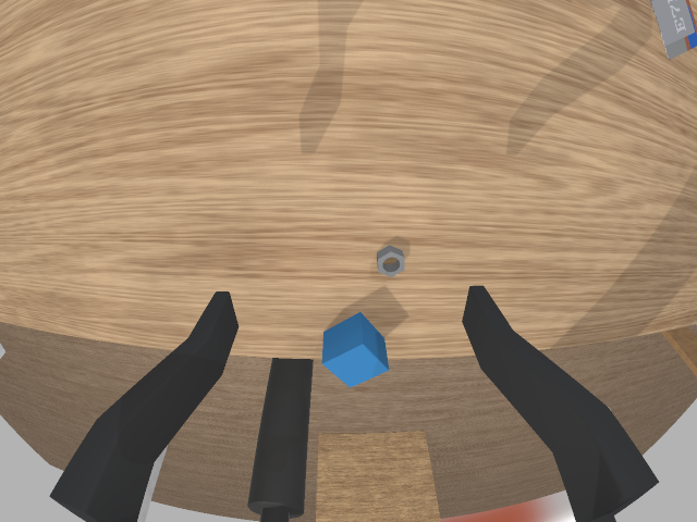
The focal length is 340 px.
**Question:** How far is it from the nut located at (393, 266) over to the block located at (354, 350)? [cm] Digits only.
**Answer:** 5.8

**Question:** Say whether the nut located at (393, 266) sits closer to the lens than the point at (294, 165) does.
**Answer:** no

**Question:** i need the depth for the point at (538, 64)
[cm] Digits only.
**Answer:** 14.8

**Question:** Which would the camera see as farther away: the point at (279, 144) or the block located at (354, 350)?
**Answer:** block located at (354, 350)

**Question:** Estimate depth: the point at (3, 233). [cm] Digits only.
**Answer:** 19.0

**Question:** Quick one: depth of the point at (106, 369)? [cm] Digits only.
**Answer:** 165.5

